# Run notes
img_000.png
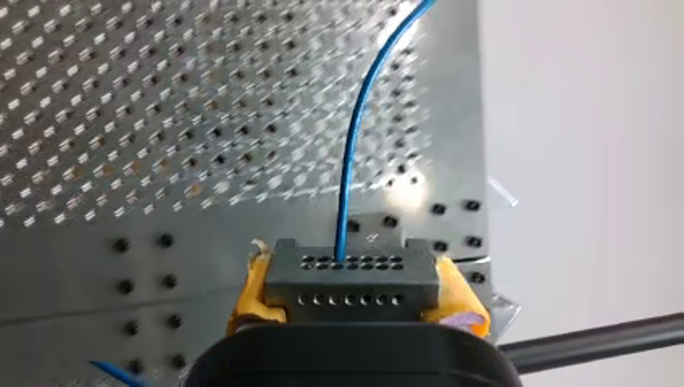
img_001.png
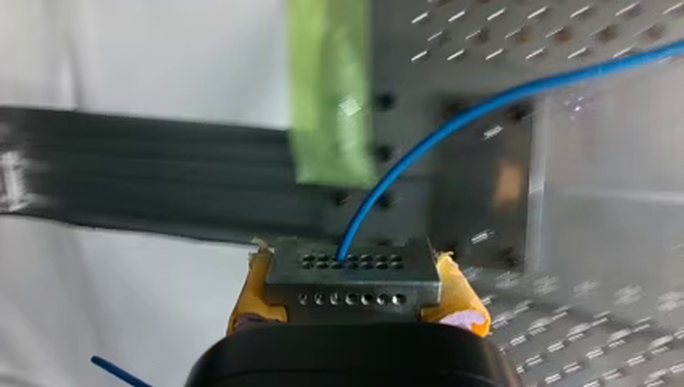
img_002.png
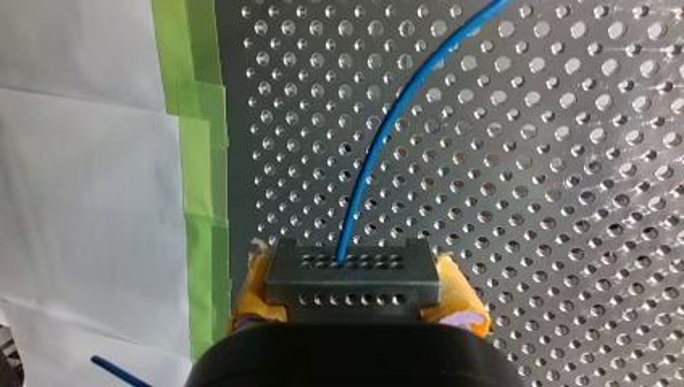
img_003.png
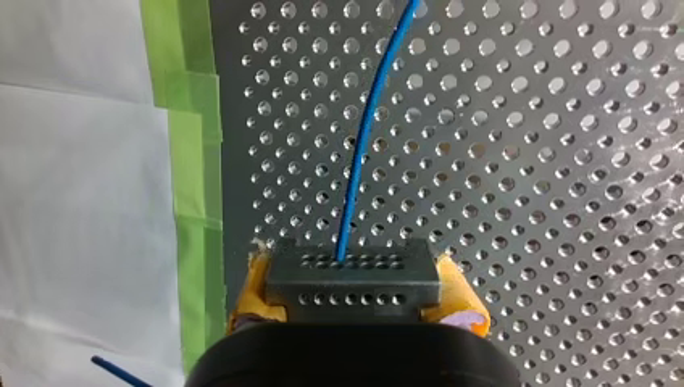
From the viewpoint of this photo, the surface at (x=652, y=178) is 28.1 centimeters away.
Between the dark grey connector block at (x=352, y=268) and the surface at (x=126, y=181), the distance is 30.8 centimeters.
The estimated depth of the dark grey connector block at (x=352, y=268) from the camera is 13.0 centimeters.
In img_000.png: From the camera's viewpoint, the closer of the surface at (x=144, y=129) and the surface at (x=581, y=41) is the surface at (x=144, y=129).
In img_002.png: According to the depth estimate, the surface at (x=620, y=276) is 32.4 centimeters from the camera.
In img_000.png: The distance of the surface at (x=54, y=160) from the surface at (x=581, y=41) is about 43.7 centimeters.
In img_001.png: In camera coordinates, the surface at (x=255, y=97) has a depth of 30.9 centimeters.
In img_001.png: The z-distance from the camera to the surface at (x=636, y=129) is 24.0 centimeters.
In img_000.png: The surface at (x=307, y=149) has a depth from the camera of 37.1 centimeters.
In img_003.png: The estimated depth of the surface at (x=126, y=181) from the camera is 38.3 centimeters.
